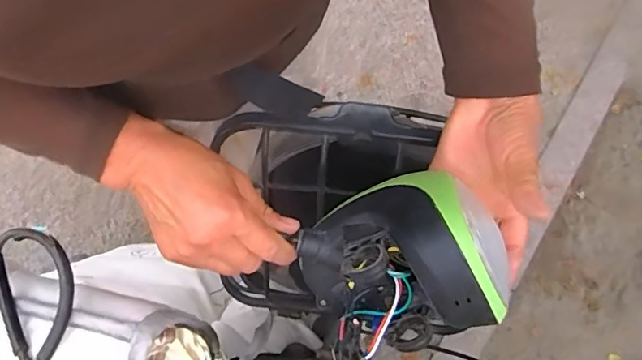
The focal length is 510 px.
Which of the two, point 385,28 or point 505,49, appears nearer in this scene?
point 505,49

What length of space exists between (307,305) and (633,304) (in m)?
1.050

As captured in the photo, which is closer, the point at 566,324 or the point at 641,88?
the point at 566,324

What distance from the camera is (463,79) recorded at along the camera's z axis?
0.391 metres

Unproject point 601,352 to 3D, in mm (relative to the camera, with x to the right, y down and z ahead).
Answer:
(687, 421, 1247)

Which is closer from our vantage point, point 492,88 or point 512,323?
point 492,88

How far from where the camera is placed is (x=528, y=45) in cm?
37.0

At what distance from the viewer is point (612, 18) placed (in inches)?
62.17

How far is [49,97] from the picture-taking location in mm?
337

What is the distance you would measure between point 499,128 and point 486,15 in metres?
0.082

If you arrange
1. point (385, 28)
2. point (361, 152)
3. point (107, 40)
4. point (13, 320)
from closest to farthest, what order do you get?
point (107, 40), point (13, 320), point (361, 152), point (385, 28)

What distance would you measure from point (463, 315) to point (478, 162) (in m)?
0.123

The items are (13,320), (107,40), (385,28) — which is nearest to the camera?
(107,40)

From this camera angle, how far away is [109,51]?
231 millimetres

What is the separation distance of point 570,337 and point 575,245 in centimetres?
24.5

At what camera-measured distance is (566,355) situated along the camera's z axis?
126.7 cm

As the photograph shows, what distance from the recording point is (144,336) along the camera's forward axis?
337mm

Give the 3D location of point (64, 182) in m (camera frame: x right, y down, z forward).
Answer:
(-0.675, 0.004, 1.334)

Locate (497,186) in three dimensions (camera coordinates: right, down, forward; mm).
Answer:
(135, 5, 387)

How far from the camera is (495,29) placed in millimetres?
358

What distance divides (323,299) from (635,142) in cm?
130.8

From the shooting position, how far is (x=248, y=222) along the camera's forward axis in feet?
1.163

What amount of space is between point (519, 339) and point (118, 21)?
1.270 meters
